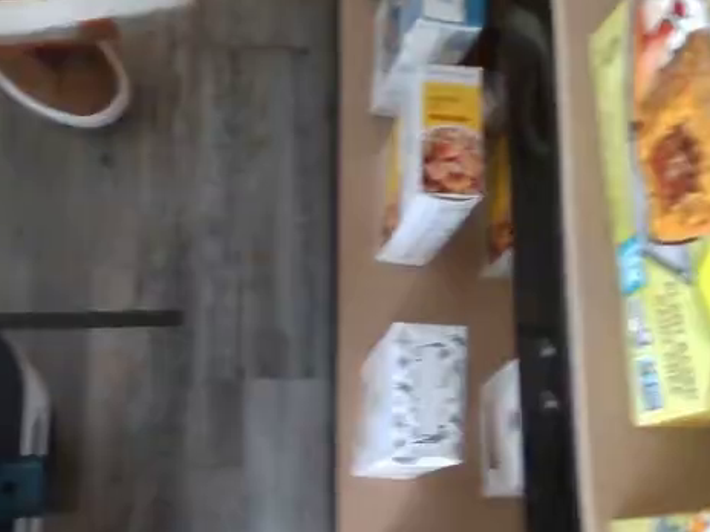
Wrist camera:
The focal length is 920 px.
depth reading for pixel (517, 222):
40.3 cm
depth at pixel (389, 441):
79.3 cm
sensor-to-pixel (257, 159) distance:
113.7 cm
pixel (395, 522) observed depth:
95.1 cm
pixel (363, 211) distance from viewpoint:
105.1 cm
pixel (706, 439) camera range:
32.7 cm
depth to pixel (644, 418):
32.0 cm
